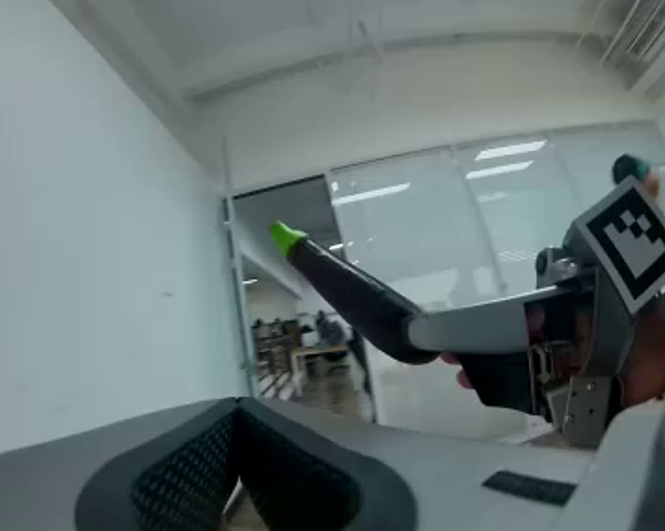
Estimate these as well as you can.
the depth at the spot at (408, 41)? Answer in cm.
257.5 cm.
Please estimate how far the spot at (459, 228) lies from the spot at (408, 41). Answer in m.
1.972 m.
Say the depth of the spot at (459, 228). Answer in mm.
2601 mm.
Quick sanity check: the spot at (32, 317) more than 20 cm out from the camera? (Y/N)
Y.
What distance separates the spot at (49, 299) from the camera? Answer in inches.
20.0 in.
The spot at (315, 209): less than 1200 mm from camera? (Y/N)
N.
